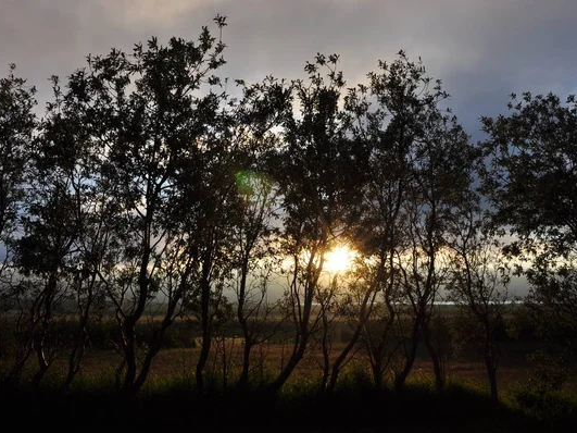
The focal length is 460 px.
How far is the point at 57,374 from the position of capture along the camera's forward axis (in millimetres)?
12695

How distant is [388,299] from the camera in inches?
616

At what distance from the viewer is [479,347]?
1927cm

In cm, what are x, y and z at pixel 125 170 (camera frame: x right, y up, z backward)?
(-401, 114, -1135)

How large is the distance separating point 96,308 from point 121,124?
4.90 m

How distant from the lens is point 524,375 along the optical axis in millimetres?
35110

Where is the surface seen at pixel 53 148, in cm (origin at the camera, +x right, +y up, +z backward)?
(-591, 171, -1157)

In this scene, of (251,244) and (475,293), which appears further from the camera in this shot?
(475,293)

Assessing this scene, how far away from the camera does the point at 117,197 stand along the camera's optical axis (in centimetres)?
1180

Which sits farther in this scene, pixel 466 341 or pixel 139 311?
pixel 466 341

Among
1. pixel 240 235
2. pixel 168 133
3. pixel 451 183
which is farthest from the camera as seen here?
pixel 451 183

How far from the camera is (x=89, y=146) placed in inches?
474

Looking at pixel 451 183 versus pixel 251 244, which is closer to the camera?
pixel 251 244

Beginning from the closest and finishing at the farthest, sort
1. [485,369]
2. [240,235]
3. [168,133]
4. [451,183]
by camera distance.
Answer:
[168,133], [240,235], [451,183], [485,369]

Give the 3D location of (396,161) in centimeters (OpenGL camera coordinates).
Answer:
(354, 181, -1534)

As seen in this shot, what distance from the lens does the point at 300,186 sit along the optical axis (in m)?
13.7

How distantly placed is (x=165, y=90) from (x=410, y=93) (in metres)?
7.61

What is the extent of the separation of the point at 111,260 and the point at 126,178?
2.38 m

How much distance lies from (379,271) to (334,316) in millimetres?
2002

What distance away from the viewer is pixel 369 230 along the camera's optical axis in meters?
14.8

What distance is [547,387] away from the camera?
14080mm

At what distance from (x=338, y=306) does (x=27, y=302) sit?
900 centimetres

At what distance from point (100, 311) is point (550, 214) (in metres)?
12.9
